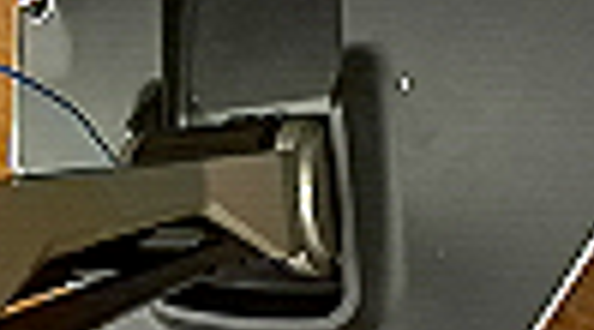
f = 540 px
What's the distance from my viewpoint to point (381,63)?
Maybe 43.6 centimetres.
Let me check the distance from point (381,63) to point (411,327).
Just about 20.3 centimetres.
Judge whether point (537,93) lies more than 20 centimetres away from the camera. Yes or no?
yes
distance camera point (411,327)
I'd say 41.8 centimetres.
